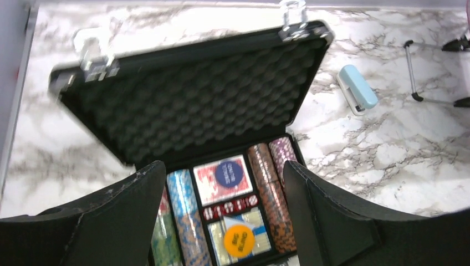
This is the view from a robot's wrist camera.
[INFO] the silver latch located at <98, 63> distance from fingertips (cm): 16
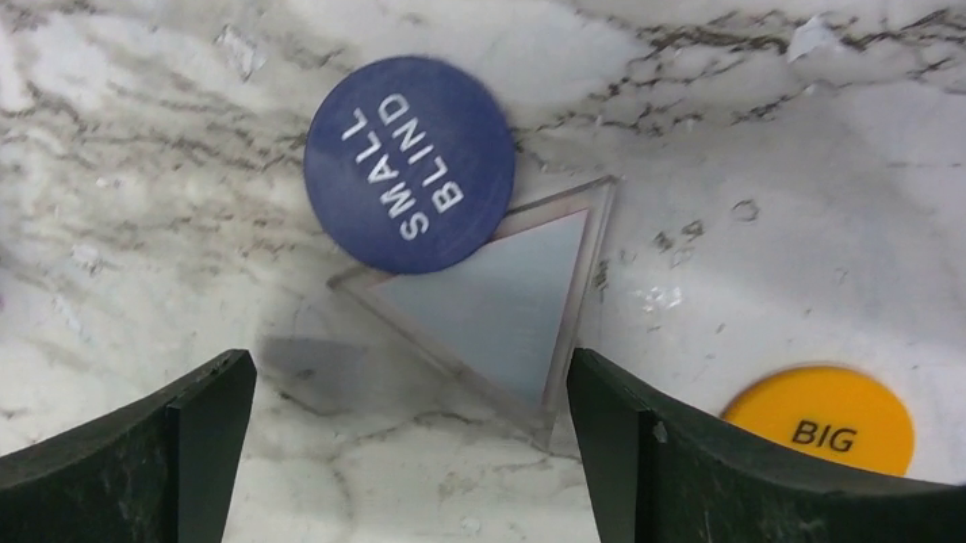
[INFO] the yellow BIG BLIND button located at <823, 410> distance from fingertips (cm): 11
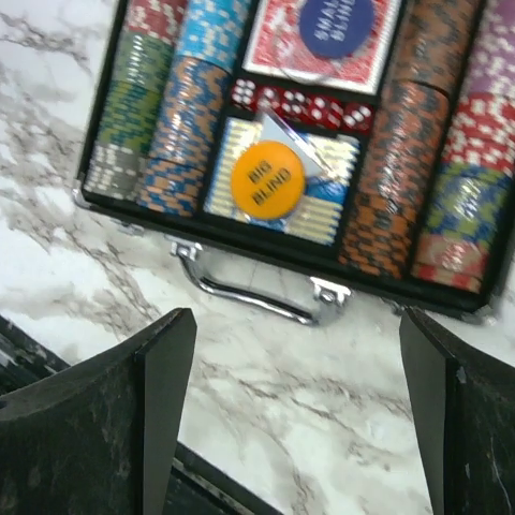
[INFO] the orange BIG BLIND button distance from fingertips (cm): 16
